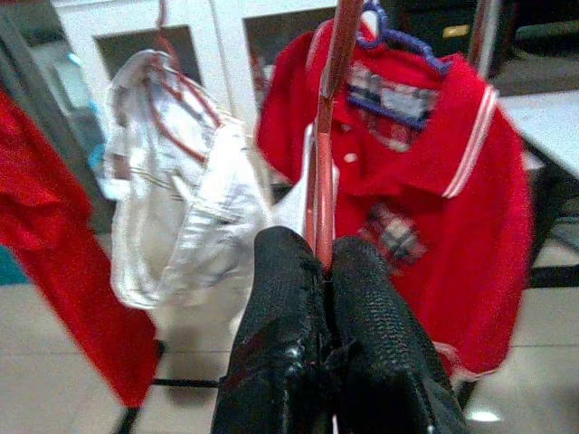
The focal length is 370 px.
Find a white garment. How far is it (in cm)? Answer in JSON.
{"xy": [190, 216], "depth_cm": 36.3}
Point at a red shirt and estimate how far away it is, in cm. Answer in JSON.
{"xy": [457, 184], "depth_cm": 34.5}
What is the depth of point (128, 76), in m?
0.497
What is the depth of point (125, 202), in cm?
48.5
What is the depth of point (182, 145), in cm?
45.0
